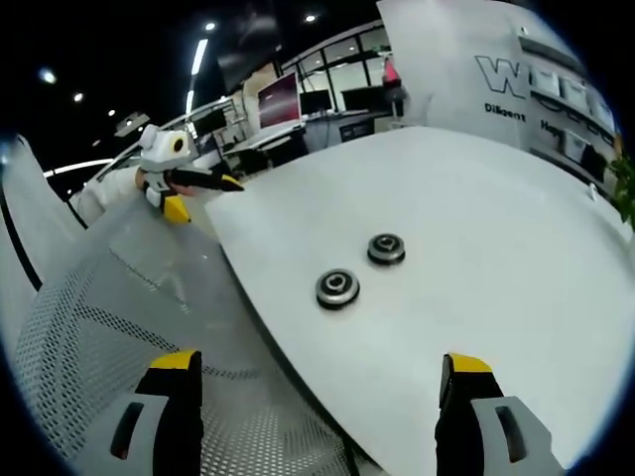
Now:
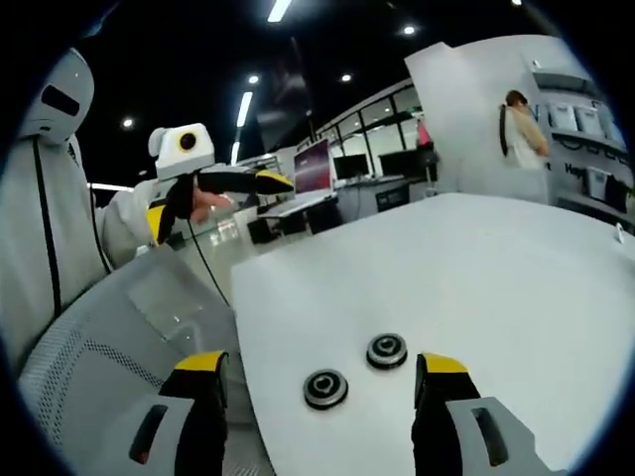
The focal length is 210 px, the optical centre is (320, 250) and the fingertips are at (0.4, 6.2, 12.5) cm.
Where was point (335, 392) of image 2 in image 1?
[349, 289]
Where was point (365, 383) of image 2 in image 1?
[370, 280]
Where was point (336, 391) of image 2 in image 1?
[349, 287]
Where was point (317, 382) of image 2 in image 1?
[330, 281]
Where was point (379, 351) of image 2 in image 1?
[380, 247]
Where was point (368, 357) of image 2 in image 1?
[369, 254]
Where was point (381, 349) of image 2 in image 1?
[382, 246]
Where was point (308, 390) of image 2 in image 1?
[320, 290]
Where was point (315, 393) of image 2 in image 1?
[328, 291]
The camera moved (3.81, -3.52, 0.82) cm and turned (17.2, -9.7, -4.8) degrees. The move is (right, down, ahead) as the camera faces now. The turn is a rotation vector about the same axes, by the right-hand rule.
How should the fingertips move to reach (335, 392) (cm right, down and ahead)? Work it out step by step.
Match in image 1: (349, 289)
Lens distortion: large, but it has little effect on this depth
Without the rotation = (349, 289) rotated by (-17.2, 9.7, 4.8) degrees = (385, 368)
Parallax in x = 385 - 335 = 50 px
Pixels from centre = 385 - 320 = 65 px
Depth = (focal length × move right - pixels from centre × move ahead) / parallax = (210 × 3.81 - 65 × 0.82) / 50 = (800.1 - 53.3) / 50 = 746.8 / 50 = 14.9 cm
Right of the camera ≈ 1.3 cm
Down from the camera ≈ 12.1 cm
From the fingertips = (right, down, depth) - fingertips = (1.3, 12.1, 14.9) - (0.4, 6.2, 12.5) = (0.9, 5.9, 2.4) cm
Between the fingers? no
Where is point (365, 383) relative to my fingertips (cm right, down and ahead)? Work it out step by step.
Match in image 1: (370, 280)
Lens distortion: too large to triangulate
Depth ≈ 17.8 cm
Right of the camera ≈ 4.6 cm
Down from the camera ≈ 13.4 cm
From the fingertips = (right, down, depth) - fingertips = (4.6, 13.4, 17.8) - (0.4, 6.2, 12.5) = (4.2, 7.2, 5.3) cm
Between the fingers? no
